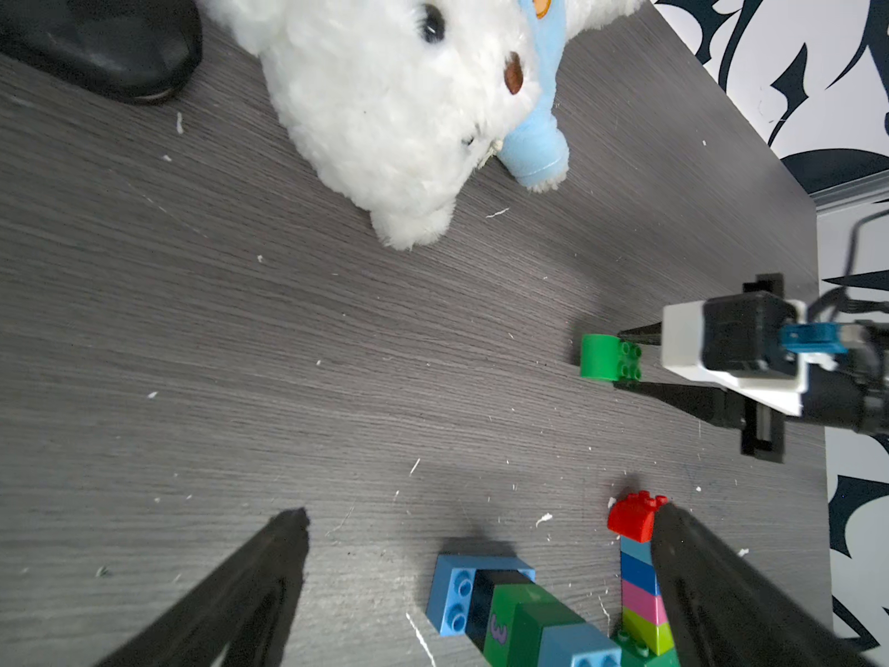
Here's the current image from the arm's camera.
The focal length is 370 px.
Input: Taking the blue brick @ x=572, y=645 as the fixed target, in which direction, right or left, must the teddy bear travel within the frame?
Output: right
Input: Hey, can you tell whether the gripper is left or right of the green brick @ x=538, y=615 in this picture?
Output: left
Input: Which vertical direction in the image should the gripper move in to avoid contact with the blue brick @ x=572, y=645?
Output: up
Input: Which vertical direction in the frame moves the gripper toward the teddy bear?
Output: up
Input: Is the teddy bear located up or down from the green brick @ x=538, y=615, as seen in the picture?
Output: up
